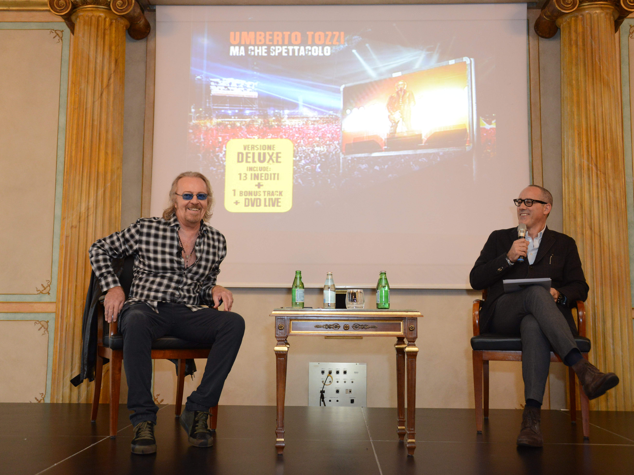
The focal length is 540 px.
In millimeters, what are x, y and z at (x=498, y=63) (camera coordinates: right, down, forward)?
(1335, -1280, 3970)

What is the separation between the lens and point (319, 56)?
13.2 ft

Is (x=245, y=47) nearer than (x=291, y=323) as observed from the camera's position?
No

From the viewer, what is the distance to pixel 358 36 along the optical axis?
159 inches

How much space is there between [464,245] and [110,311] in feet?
8.10

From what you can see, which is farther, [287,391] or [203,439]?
[287,391]

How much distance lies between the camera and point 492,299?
2.86 metres

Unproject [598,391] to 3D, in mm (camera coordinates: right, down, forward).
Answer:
(1133, 620, 2177)

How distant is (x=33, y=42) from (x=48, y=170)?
999mm

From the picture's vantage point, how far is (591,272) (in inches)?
142

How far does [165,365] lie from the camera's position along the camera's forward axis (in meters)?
3.92

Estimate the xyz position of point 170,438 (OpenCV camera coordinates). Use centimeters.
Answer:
(-64, 88, 237)

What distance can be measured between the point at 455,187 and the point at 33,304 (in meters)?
3.17

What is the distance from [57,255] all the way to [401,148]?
264cm

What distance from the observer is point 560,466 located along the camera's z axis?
1954mm

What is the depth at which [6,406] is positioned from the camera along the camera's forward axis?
10.6 ft

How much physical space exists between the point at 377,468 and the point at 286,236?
2.19 meters

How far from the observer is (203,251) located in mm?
2694

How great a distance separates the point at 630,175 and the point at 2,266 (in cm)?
458

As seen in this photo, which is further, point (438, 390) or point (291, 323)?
point (438, 390)

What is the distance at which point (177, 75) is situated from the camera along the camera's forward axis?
13.3 feet
